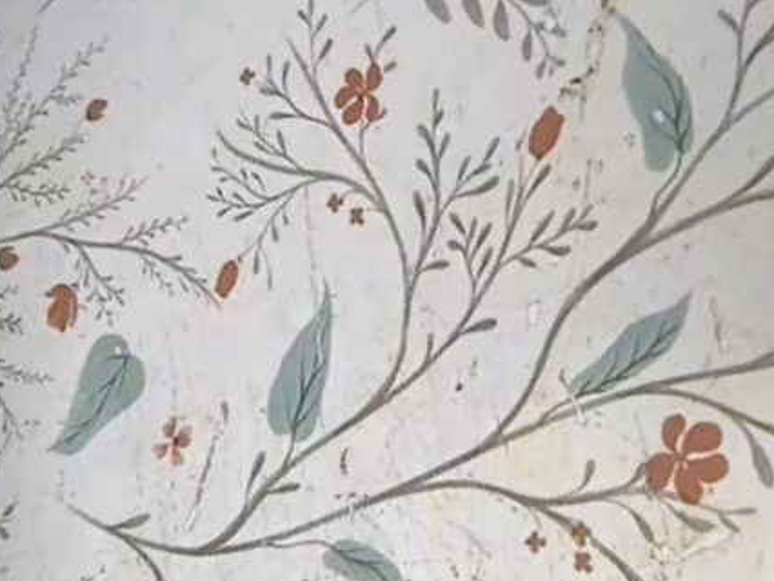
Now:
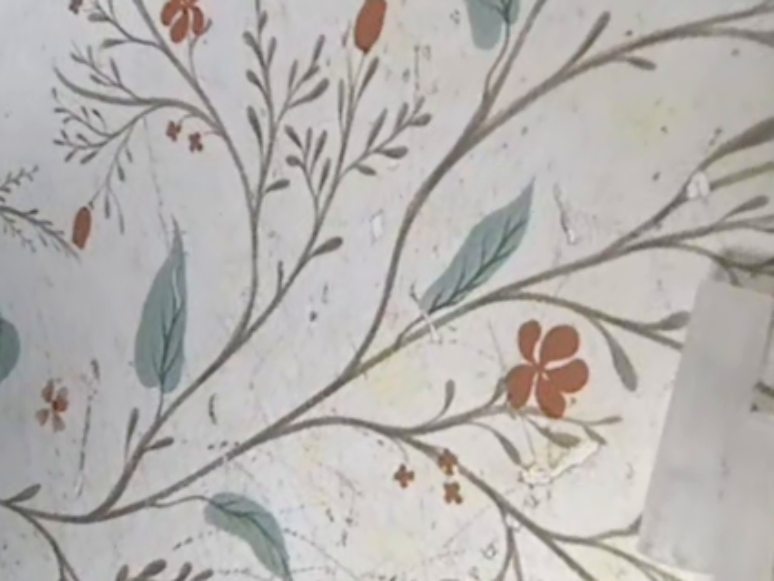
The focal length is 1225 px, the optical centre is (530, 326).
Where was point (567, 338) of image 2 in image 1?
[710, 434]
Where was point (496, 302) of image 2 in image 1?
[644, 394]
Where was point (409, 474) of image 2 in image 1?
[541, 541]
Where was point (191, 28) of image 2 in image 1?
[365, 113]
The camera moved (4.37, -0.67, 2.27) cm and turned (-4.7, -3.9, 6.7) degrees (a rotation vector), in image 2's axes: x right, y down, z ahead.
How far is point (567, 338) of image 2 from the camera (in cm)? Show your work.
Same point in image 1: (710, 434)
Lens distortion: small
With the camera's turn undone = (710, 434) rotated by (4.7, 3.9, -6.7) degrees = (801, 307)
Parallax in x = 801 - 567 = 234 px
Pixels from centre = 801 - 530 = 271 px
Depth = (focal length * move right - pixels from centre * move ahead) / parallax = (1225 * 4.37 - 271 * 2.27) / 234 = (5353.25 - 615.17) / 234 = 4738.08 / 234 = 20.2 cm
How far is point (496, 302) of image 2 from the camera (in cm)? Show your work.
Same point in image 1: (644, 394)
Lens distortion: small
With the camera's turn undone = (644, 394) rotated by (4.7, 3.9, -6.7) degrees = (730, 275)
Parallax in x = 730 - 496 = 234 px
Pixels from centre = 730 - 530 = 200 px
Depth = (focal length * move right - pixels from centre * move ahead) / parallax = (1225 * 4.37 - 200 * 2.27) / 234 = (5353.25 - 454) / 234 = 4899.25 / 234 = 20.9 cm
